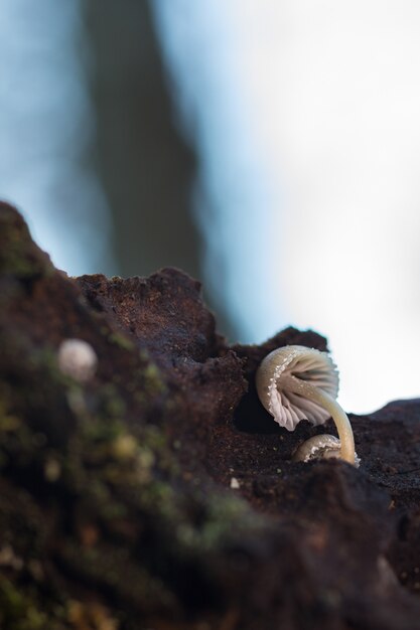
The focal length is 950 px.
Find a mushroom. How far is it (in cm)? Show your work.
Pixel: (305, 395)
Edge pixels: (272, 351), (357, 462)
Apparent size = sqrt((357 - 272)^2 + (462 - 351)^2) = 140 px
Actual size ≈ 1.4 cm
Distance = focal length * actual size / apparent size = 950 * 1.4 / 140 = 9.5 cm
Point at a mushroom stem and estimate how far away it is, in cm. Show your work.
Pixel: (330, 409)
Edge pixels: (292, 374), (354, 464)
Apparent size = sqrt((354 - 292)^2 + (464 - 374)^2) = 109 px
Actual size ≈ 1.1 cm
Distance = focal length * actual size / apparent size = 950 * 1.1 / 109 = 9.6 cm
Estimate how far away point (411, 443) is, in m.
0.099
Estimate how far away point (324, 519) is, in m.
0.071
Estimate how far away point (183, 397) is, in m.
0.074
